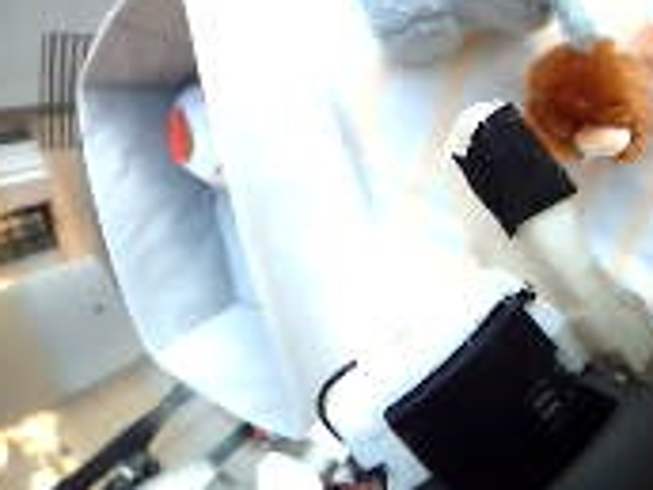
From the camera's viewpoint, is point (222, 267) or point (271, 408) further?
point (222, 267)

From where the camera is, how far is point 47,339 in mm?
2506

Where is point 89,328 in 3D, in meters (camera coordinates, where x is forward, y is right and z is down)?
(2.870, -2.759, 1.231)

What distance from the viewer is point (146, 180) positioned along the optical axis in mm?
293

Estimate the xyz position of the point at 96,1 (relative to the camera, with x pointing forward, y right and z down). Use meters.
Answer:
(0.658, -0.941, -0.942)

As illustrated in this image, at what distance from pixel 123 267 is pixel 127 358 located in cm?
349.5

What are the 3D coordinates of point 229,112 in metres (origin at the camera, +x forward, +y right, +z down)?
(0.128, -0.048, -0.065)

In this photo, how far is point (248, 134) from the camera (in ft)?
0.462

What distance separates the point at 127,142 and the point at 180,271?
0.560 feet

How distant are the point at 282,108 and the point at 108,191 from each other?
233 mm

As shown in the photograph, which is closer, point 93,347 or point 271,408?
point 271,408

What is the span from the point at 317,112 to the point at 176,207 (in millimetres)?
226

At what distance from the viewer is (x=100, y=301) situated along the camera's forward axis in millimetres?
3176

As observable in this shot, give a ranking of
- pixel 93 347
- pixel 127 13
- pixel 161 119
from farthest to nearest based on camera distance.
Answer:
pixel 93 347
pixel 161 119
pixel 127 13

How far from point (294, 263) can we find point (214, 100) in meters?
0.102

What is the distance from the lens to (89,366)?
2571mm

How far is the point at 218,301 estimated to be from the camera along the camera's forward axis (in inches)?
15.21

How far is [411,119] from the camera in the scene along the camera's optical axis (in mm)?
225

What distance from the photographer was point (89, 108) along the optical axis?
223 millimetres

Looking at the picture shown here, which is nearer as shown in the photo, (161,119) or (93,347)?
(161,119)

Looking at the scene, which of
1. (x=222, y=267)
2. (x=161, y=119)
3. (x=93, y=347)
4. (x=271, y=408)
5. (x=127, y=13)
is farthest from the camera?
(x=93, y=347)

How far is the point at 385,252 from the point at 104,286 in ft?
14.250

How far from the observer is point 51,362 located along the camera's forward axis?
2359mm
